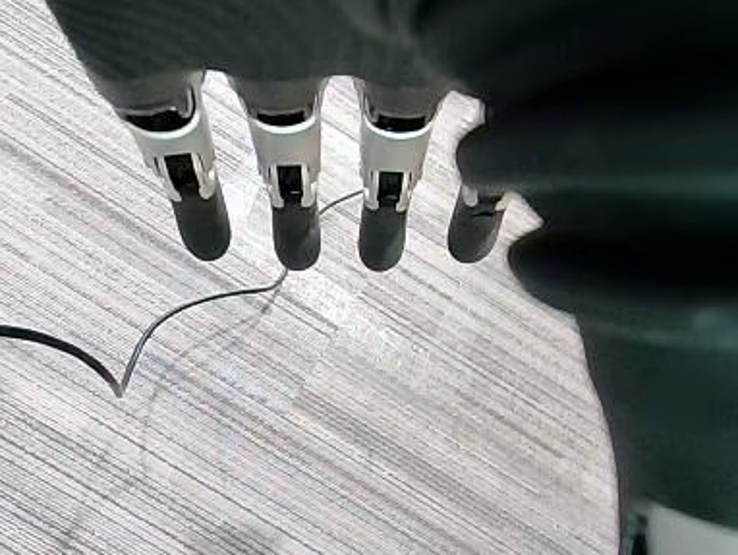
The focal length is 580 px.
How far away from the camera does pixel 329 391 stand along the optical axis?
694 mm

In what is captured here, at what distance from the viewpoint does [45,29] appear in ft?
2.789

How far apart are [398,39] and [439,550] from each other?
0.658 metres

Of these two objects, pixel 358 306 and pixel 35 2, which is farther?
pixel 35 2

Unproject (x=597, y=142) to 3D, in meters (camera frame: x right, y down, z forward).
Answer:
(0.018, -0.010, 0.048)

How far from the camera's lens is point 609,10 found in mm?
46

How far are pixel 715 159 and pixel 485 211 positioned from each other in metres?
0.100

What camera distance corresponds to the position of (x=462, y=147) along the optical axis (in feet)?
0.225

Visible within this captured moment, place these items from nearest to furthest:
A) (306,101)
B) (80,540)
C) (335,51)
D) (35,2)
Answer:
(335,51) < (306,101) < (80,540) < (35,2)

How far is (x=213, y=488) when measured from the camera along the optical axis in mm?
584

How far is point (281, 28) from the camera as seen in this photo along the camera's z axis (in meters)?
0.072

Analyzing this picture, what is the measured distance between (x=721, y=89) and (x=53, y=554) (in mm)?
617

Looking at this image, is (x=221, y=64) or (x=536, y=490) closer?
(x=221, y=64)

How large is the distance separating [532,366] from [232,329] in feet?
1.394

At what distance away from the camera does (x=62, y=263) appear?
0.665 m

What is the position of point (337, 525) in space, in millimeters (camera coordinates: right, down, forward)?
(-34, 268, 607)

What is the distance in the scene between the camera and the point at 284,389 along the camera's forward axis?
2.217ft

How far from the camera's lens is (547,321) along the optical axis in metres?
0.896

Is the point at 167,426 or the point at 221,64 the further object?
the point at 167,426

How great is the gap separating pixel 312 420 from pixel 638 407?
64.0 centimetres

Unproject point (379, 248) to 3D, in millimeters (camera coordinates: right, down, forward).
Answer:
(3, -8, 177)

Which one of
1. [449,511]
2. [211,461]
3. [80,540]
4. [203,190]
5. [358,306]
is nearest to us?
[203,190]

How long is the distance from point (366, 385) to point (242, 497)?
0.677 ft
